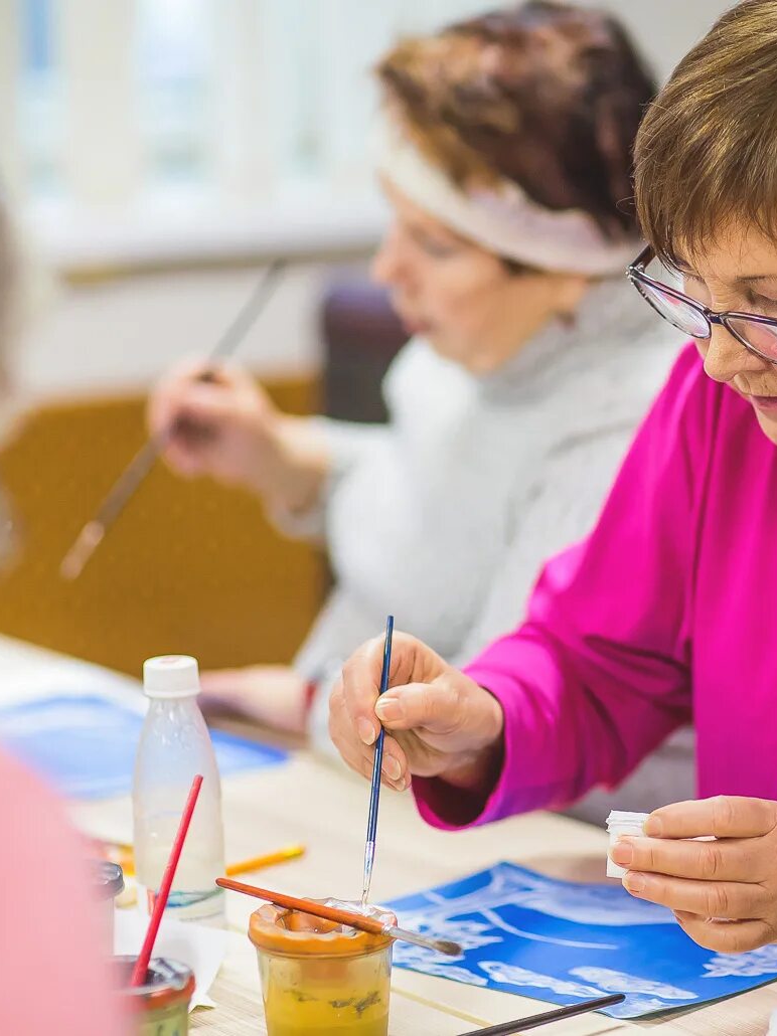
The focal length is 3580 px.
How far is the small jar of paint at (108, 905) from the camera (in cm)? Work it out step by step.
Edge pixels: (110, 861), (112, 954)
True size across the line of sight ≈ 5.1 cm
Apparent size = sqrt((112 - 110)^2 + (954 - 861)^2) = 93 px
Distance from the camera = focal length * true size / apparent size = 3580 * 5.1 / 93 = 196.3 cm
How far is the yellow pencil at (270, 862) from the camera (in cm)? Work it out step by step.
Edge pixels: (225, 873), (306, 848)
True size across the line of sight ≈ 5.1 cm
Apparent size = sqrt((306 - 225)^2 + (873 - 848)^2) = 85 px
Distance from the camera = focal length * true size / apparent size = 3580 * 5.1 / 85 = 214.8 cm
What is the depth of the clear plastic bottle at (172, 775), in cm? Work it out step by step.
Edge pixels: (179, 655), (179, 920)
True size across the line of sight ≈ 15.6 cm
Apparent size = 920 - 655 = 265 px
Distance from the camera = focal length * true size / apparent size = 3580 * 15.6 / 265 = 210.7 cm
